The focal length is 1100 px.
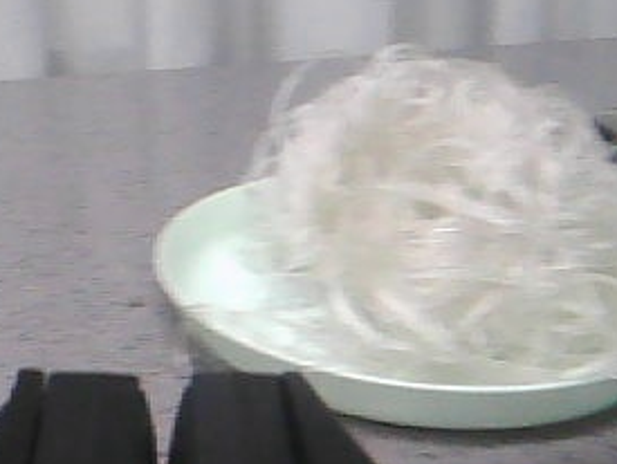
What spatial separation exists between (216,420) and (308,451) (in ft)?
0.038

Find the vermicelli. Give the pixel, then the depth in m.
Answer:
(467, 227), 0.354 m

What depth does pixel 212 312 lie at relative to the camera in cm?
36.0

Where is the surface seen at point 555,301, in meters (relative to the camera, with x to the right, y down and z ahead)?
(0.073, 0.020, 0.343)

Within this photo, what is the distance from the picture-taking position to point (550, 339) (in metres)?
0.338

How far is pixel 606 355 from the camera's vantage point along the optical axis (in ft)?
1.118

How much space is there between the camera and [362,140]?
387 millimetres

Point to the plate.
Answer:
[220, 292]

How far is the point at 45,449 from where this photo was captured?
95 millimetres

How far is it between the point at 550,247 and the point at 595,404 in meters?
0.050

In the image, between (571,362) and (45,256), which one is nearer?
(571,362)

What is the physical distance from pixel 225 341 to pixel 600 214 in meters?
0.127

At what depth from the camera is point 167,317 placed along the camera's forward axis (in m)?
0.396

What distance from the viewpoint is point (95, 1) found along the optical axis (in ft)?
2.397

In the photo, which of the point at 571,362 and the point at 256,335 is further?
the point at 256,335

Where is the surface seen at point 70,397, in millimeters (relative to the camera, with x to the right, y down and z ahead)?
(-23, 16, 105)

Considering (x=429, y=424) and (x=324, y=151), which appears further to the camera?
(x=324, y=151)

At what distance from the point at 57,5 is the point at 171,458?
66.7cm

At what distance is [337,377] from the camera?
12.75 inches
